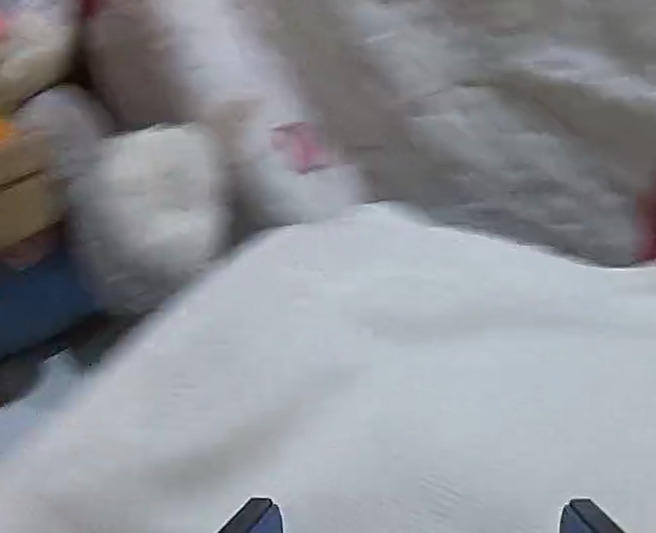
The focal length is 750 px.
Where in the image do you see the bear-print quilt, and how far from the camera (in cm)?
(606,23), 43.7 cm

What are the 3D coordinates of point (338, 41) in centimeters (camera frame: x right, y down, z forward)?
(0.5, -16.4, 52.9)

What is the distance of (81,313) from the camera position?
519 mm

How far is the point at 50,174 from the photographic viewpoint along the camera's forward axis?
1.375ft

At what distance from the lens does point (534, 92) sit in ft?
1.555

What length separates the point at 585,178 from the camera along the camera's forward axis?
18.67 inches

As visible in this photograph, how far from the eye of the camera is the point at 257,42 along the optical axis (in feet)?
1.769

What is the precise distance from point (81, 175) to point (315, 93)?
18.7 cm

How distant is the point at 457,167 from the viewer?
51.3 centimetres

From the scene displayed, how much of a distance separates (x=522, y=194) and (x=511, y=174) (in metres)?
0.016

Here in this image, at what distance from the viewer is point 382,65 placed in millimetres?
518

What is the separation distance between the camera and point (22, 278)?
1.535ft

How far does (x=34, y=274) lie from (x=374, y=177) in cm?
25.0

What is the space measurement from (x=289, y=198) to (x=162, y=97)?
0.128 metres

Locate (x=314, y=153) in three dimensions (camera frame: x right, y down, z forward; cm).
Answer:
(-1.0, -8.2, 54.0)
